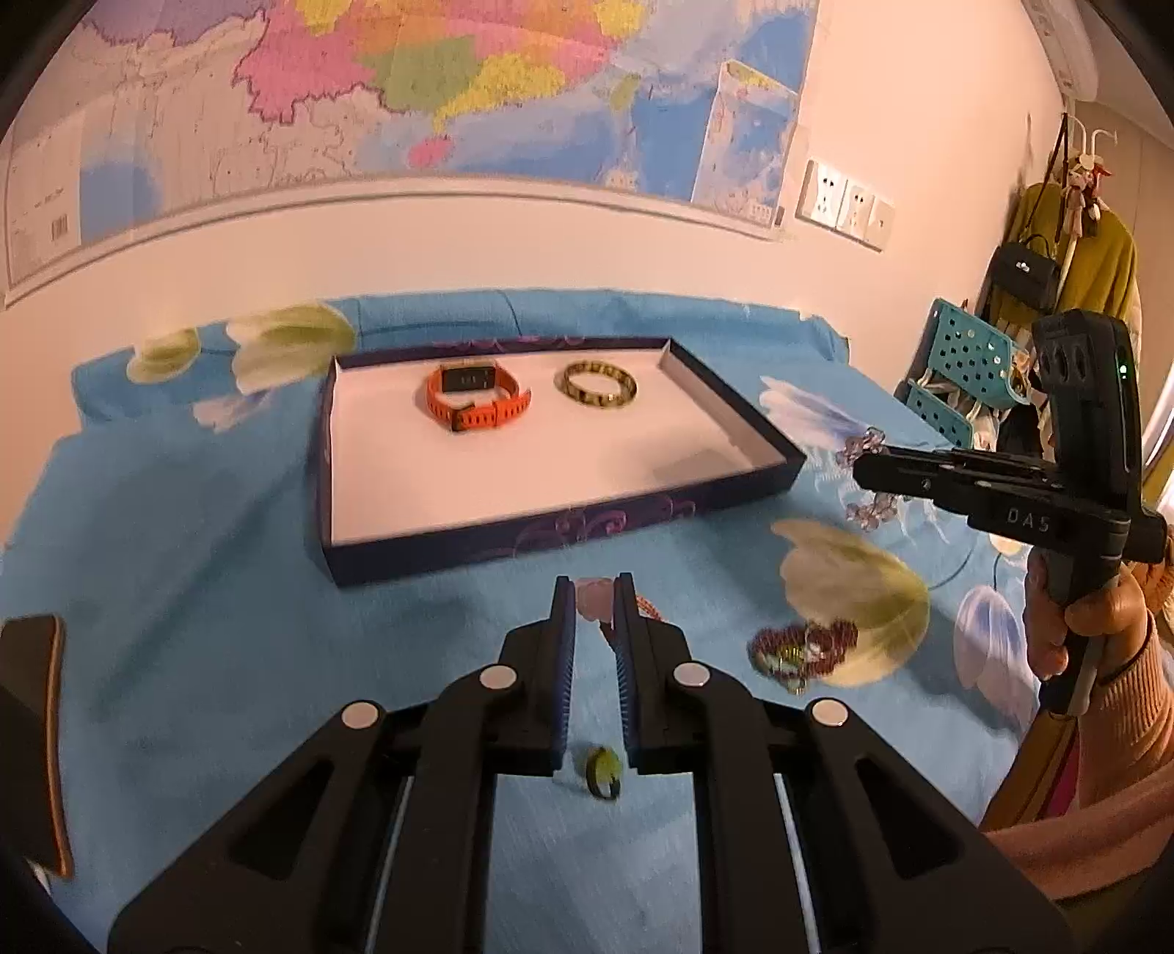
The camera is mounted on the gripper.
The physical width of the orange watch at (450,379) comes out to 7.2 centimeters.
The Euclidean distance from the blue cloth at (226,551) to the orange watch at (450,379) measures 19.5 centimeters.
